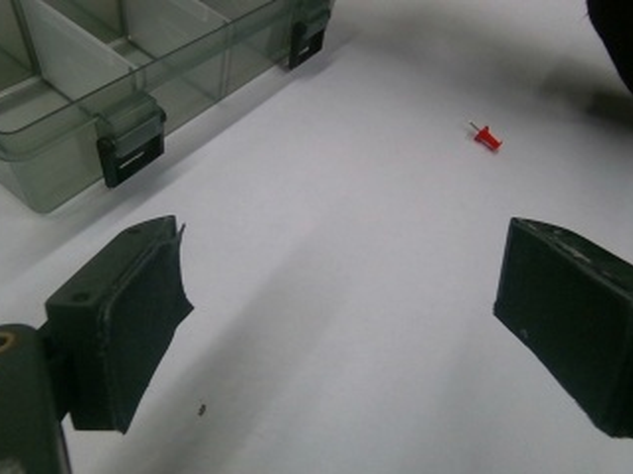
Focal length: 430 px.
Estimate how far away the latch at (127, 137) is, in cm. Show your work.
True span ~ 2.8 cm
Opposite edges: (99, 156), (164, 113)
Span in pixels = sqrt((164 - 99)**2 + (156 - 113)**2) = 78 px
Distance = focal length * true span / span in pixels = 430 * 2.8 / 78 = 15.4 cm
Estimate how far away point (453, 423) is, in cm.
14.6
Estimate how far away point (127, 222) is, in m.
0.160
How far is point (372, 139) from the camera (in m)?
0.217
